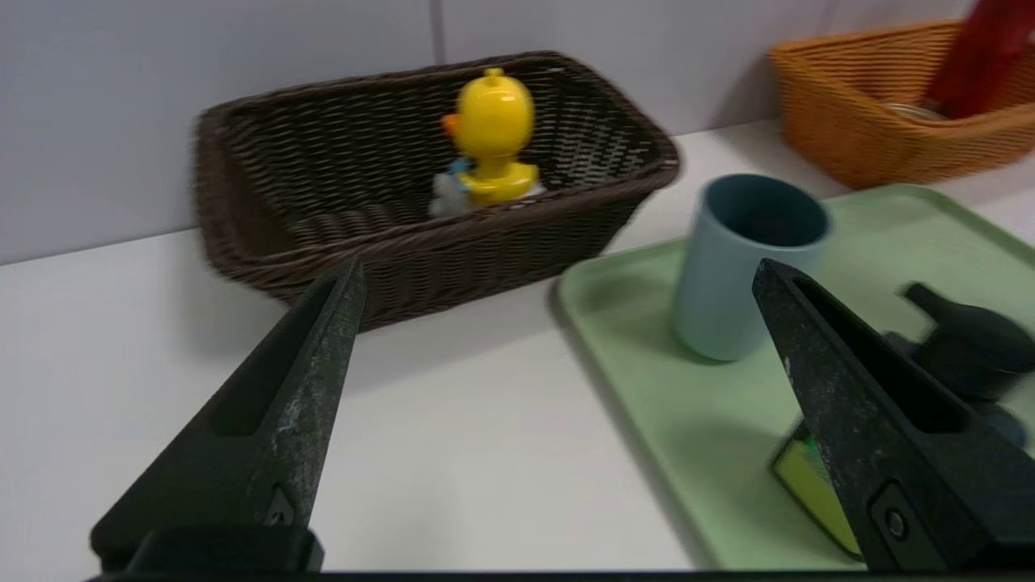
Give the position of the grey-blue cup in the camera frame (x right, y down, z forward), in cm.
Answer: (15.5, -4.1, 32.1)
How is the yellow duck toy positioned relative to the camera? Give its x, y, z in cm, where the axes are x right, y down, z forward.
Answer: (-1.8, -7.8, 37.7)
